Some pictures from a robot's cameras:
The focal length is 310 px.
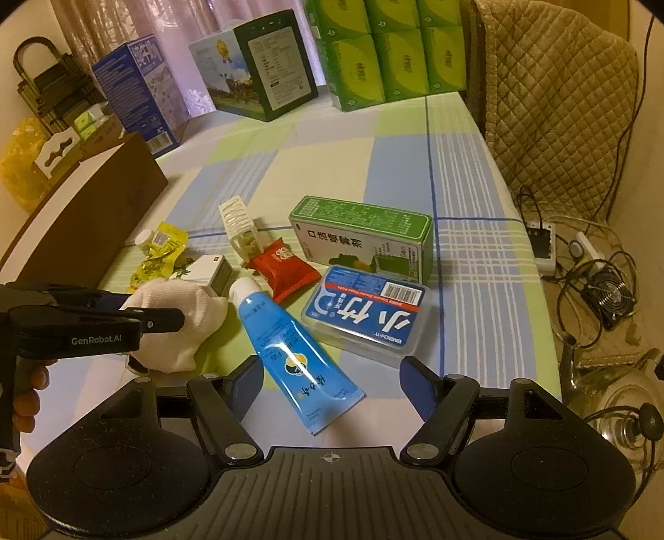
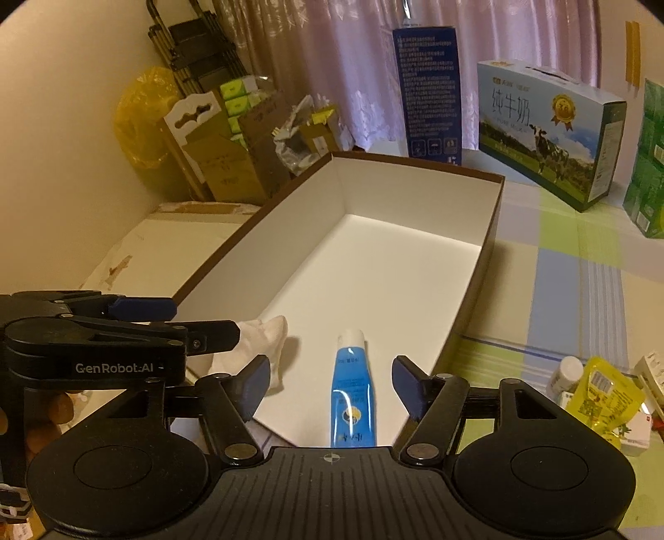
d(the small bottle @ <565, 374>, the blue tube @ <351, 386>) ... 20.9 centimeters
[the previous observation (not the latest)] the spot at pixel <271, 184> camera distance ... 39.1 centimeters
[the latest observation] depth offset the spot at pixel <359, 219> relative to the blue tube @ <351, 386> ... 19.4 centimeters
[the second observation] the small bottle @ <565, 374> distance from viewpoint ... 21.5 centimeters
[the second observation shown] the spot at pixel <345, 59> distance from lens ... 123.6 centimeters
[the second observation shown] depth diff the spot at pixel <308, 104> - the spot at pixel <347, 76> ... -27.0 centimeters
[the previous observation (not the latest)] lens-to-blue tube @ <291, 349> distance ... 23.1 centimeters
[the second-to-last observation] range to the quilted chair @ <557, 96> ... 42.6 centimeters
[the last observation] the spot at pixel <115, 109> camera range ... 101.9 centimeters
